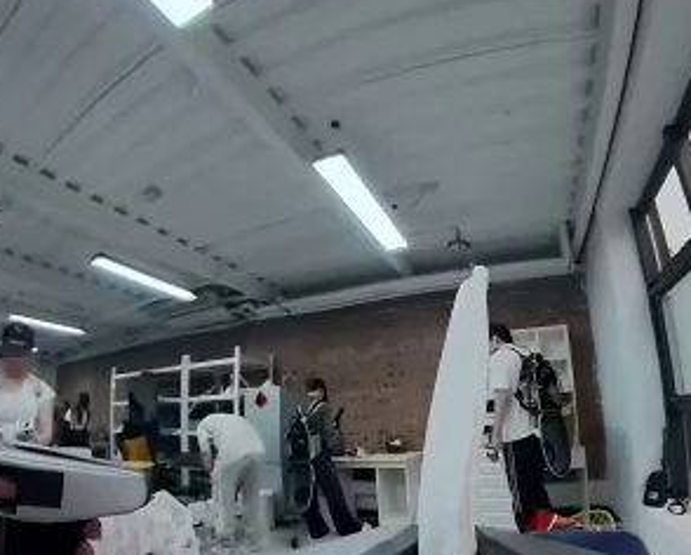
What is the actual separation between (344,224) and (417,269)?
133.2 centimetres

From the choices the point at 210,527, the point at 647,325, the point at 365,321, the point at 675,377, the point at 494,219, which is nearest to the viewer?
the point at 675,377

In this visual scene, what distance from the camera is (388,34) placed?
182.9 centimetres

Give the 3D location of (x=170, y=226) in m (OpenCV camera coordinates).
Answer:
(-1.798, -0.546, 3.723)

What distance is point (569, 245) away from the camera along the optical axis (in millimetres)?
3361

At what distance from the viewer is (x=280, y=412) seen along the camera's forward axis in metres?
4.062

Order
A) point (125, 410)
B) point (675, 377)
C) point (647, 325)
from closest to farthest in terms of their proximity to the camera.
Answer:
1. point (675, 377)
2. point (647, 325)
3. point (125, 410)

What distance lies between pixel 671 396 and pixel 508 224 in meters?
2.302

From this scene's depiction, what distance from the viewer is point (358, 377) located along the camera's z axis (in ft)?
14.337

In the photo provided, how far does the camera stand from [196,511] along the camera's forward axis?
2.834 metres

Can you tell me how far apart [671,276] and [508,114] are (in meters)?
1.570

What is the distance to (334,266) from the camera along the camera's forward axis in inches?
181.64

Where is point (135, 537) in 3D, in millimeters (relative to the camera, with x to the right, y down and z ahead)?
(-1065, 1127, 1360)

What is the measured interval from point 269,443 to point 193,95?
3.512 m

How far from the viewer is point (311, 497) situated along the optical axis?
120.19 inches

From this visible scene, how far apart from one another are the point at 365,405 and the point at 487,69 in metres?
3.671

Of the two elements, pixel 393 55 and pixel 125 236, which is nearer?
pixel 393 55

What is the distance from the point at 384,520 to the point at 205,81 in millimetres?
3864

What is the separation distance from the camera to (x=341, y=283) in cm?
498.3

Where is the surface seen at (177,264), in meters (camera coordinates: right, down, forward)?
(-1.905, -0.183, 4.109)

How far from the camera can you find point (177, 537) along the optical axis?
7.796ft

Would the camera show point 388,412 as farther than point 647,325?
Yes

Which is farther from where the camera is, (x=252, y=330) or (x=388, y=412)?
(x=252, y=330)
